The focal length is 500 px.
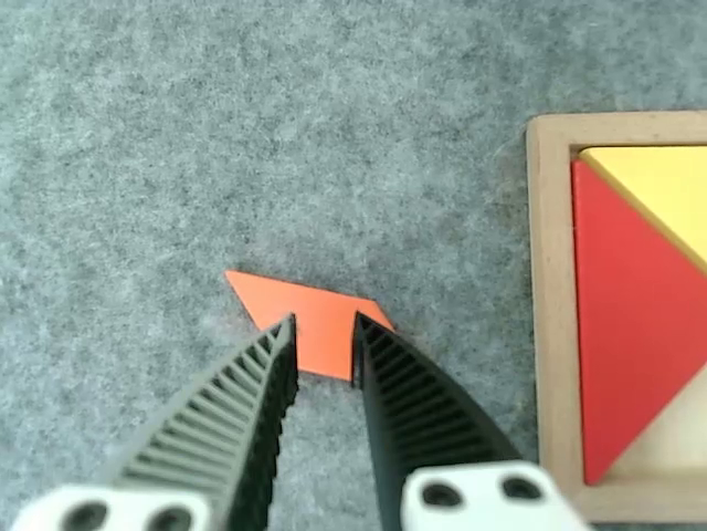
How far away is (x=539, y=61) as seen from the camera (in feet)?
0.492

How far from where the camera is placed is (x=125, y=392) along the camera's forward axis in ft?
0.499

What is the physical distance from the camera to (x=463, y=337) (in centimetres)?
14.7

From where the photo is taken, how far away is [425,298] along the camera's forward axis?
148 mm

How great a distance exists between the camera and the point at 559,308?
13.9 centimetres

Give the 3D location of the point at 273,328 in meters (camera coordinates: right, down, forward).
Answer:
(-0.019, 0.013, 0.120)

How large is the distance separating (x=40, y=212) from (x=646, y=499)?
19.6cm

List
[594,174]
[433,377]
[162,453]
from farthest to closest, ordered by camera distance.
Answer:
[594,174]
[433,377]
[162,453]

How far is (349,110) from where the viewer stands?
153 mm

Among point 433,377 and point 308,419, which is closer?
point 433,377

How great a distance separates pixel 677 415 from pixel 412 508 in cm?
11.2

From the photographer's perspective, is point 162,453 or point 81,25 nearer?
point 162,453

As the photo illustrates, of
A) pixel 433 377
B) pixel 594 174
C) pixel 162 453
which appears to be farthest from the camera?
pixel 594 174

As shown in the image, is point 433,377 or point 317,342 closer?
point 433,377

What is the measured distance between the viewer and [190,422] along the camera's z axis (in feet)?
0.297

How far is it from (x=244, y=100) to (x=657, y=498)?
0.165 metres

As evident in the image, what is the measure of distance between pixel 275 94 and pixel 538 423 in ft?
0.410

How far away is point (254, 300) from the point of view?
0.470 ft

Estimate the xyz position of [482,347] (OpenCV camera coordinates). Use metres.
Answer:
(0.039, 0.022, 0.147)

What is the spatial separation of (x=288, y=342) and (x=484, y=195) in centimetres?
7.4

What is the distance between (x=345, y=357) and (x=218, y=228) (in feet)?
0.182

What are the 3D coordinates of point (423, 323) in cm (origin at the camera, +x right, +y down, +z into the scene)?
(2.1, 1.5, 14.8)

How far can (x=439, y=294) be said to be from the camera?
0.486 feet
